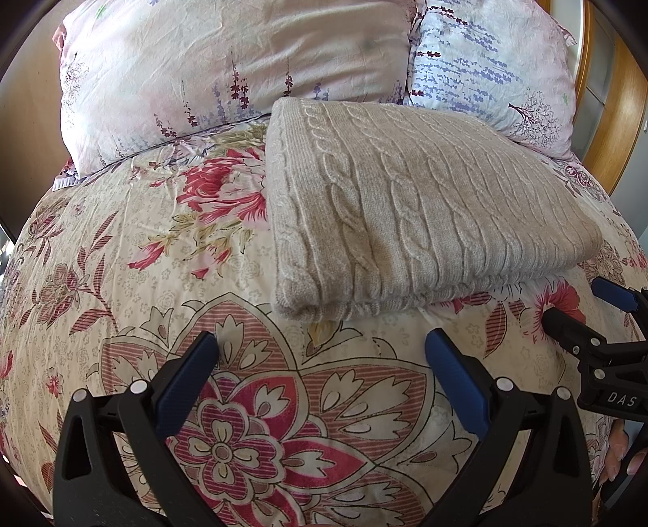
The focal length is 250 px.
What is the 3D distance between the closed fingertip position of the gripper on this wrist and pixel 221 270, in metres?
0.065

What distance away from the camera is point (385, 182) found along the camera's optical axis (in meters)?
0.106

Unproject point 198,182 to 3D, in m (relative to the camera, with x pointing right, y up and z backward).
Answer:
(-0.105, 0.069, -0.184)

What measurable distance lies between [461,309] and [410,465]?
0.084m

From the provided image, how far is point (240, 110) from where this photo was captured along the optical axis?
0.239m

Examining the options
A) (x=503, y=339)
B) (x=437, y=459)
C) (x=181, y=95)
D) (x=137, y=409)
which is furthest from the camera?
(x=181, y=95)

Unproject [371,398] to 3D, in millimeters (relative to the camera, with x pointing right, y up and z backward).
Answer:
(20, -56, -93)

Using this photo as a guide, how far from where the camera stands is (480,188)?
0.116 metres

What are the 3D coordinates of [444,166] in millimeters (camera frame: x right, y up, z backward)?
(67, 53, -117)

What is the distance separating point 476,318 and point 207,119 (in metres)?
0.321

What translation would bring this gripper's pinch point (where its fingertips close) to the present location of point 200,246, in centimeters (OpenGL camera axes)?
(-7.7, 4.6, -1.3)

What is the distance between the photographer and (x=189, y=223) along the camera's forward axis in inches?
6.11

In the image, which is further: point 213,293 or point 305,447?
point 213,293

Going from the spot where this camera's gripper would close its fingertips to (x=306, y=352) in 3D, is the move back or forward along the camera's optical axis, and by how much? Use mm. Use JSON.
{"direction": "back", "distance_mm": 24}

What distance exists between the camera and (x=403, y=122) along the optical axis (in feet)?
0.483

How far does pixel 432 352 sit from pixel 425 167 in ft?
0.297

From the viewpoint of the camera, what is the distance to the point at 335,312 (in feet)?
0.343

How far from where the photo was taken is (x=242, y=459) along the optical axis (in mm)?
77

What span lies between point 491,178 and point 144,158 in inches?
13.50

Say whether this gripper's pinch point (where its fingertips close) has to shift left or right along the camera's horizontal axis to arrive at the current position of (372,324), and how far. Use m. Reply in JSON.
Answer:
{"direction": "right", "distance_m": 0.024}

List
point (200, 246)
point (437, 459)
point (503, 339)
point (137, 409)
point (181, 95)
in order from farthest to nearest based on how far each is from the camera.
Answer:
1. point (181, 95)
2. point (200, 246)
3. point (503, 339)
4. point (437, 459)
5. point (137, 409)

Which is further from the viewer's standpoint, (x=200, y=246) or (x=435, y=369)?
(x=200, y=246)

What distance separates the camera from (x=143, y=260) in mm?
139

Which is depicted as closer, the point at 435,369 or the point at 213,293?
the point at 435,369

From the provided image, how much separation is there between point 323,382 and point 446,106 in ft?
1.142

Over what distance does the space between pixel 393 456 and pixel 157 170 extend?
0.297 metres

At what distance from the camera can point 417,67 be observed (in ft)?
0.798
